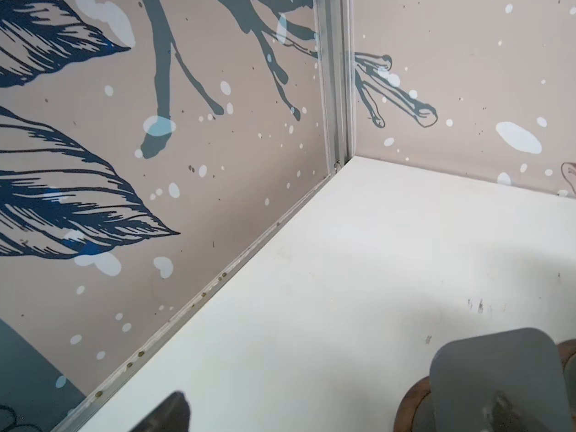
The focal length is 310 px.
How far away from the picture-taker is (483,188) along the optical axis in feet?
1.263

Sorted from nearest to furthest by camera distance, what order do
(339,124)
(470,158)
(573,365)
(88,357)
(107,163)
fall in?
(573,365) < (107,163) < (88,357) < (470,158) < (339,124)

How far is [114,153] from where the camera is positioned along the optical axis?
289 millimetres

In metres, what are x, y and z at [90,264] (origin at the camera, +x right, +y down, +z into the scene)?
(-0.166, 0.040, 0.294)

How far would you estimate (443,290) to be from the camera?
27.4cm

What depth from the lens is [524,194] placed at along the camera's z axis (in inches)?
14.24

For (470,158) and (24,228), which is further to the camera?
(470,158)

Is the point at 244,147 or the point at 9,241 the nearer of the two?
the point at 9,241

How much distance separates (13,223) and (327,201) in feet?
0.985

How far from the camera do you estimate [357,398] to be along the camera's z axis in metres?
0.215

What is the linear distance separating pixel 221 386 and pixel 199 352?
0.130 feet

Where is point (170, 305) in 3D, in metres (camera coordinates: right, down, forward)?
(-0.128, 0.096, 0.368)

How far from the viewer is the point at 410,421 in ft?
0.629

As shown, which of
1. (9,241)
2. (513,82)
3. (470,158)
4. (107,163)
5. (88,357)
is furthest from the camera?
(470,158)

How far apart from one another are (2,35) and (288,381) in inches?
11.19

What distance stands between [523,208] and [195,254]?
0.401 meters

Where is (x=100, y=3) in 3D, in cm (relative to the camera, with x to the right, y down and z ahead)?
(-13.5, -14.6, 25.8)

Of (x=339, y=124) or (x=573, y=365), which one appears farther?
(x=339, y=124)

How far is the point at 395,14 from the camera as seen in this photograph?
0.414 m

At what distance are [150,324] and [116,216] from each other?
0.120m

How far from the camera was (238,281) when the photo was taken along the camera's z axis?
33.2 cm

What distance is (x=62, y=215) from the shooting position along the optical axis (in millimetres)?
270

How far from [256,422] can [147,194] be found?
0.707 ft
